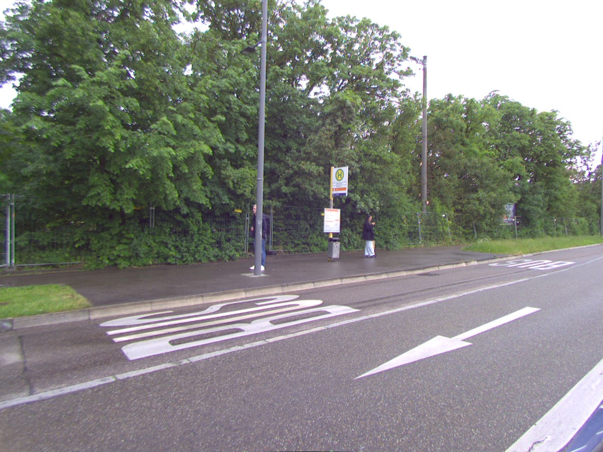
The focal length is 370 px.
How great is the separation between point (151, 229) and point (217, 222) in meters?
2.69

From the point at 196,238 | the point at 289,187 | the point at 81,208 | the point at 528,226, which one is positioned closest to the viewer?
the point at 81,208

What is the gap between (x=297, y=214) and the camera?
668 inches

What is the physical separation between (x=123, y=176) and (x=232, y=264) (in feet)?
13.7

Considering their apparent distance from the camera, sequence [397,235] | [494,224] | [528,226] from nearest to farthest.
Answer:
[397,235]
[494,224]
[528,226]

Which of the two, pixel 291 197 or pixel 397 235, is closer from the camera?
pixel 291 197

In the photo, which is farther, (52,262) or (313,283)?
(52,262)

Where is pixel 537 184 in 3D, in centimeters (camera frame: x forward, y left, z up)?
(3247, -2085, 350)

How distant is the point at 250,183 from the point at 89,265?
5.50 meters

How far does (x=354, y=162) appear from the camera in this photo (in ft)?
56.1

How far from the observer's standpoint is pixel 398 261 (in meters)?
13.5

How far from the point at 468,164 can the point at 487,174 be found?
180cm

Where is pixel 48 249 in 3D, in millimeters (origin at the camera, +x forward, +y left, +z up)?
(10688, 7081, -619)

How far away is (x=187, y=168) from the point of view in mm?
11000

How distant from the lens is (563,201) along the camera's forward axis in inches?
1711

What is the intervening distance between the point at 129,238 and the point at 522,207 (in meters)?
32.5

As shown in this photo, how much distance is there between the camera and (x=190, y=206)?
12.8 m

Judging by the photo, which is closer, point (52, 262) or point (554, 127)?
point (52, 262)

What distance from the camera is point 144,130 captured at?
1072 cm

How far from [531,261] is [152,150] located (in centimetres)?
1503

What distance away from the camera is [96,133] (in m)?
9.15

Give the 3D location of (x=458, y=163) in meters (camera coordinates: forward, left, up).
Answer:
(25.84, -10.99, 4.21)

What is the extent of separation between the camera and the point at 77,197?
34.2 feet
